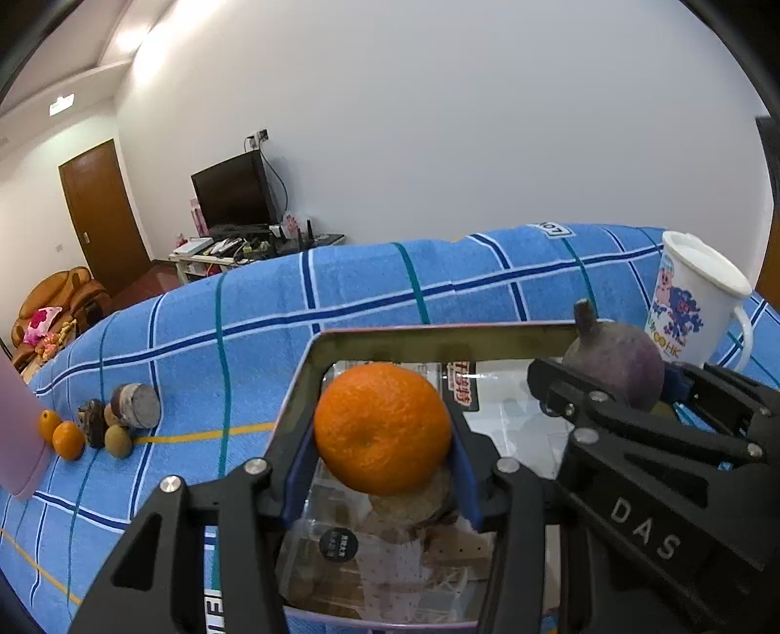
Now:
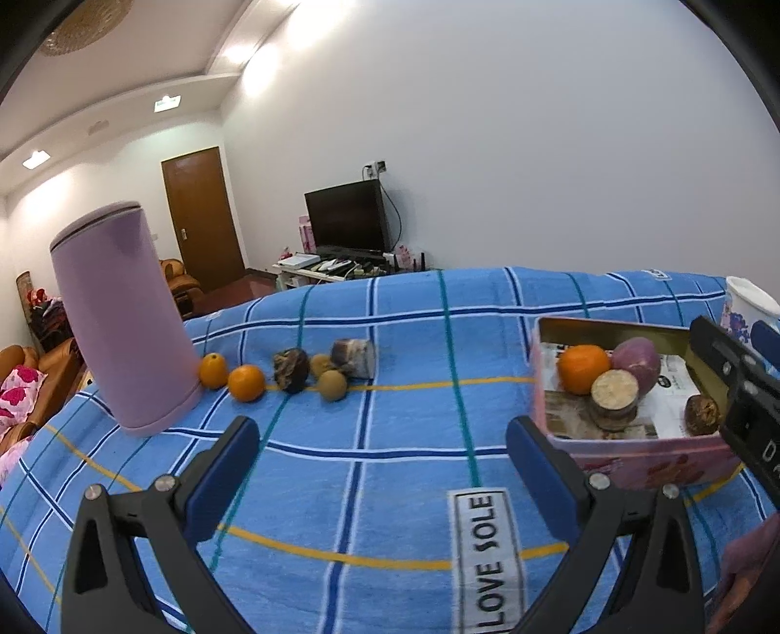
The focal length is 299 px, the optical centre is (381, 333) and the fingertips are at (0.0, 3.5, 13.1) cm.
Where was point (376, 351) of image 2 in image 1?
[158, 392]
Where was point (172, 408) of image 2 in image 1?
[32, 470]
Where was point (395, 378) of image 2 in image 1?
[176, 425]
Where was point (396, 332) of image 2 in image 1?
[174, 366]
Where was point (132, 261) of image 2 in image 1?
out of view
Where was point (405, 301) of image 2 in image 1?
[181, 324]
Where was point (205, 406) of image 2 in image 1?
[51, 467]
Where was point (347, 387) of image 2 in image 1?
[131, 441]
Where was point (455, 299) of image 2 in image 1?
[234, 312]
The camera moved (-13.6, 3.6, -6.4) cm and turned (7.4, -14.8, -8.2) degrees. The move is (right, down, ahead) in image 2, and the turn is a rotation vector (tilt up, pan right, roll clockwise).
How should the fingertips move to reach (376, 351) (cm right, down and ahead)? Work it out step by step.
Match in image 1: (158, 392)
Lens distortion: too large to triangulate
Depth ≈ 30.1 cm
Right of the camera = (x − centre x) × depth ÷ focal length = (376 − 381) × 30.1 ÷ 299 = -0.5 cm
Down from the camera = (y − centre y) × depth ÷ focal length = (351 − 333) × 30.1 ÷ 299 = 1.8 cm
Offset = (right, down, depth) − fingertips = (-0.5, 1.8, 30.1) − (0.0, 3.5, 13.1) = (-0.5, -1.7, 17.0) cm
Would closing now pinch that exact spot? no
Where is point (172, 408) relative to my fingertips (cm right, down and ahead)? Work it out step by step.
Match in image 1: (32, 470)
Lens distortion: too large to triangulate
Depth ≈ 25.0 cm
Right of the camera ≈ -21.8 cm
Down from the camera ≈ 7.8 cm
Offset = (right, down, depth) − fingertips = (-21.8, 7.8, 25.0) − (0.0, 3.5, 13.1) = (-21.8, 4.3, 11.9) cm
Would closing now pinch that exact spot? no
